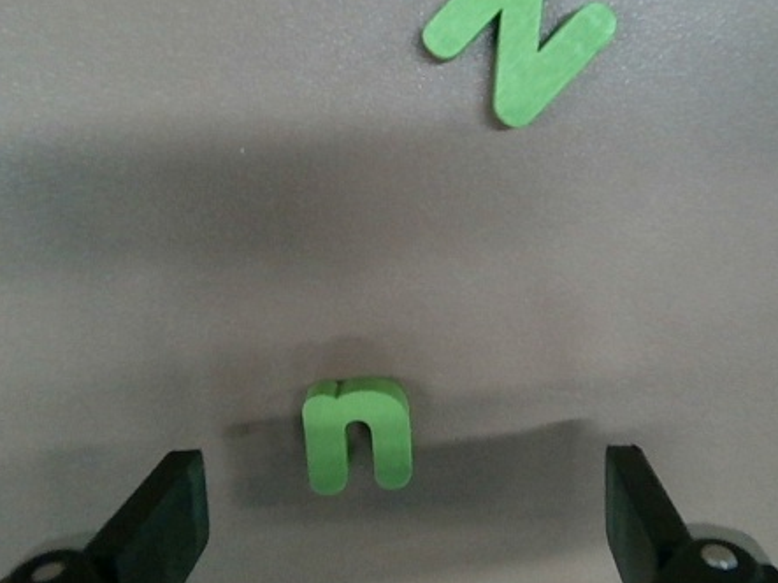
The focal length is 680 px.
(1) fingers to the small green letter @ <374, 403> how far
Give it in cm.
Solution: about 2.5 centimetres
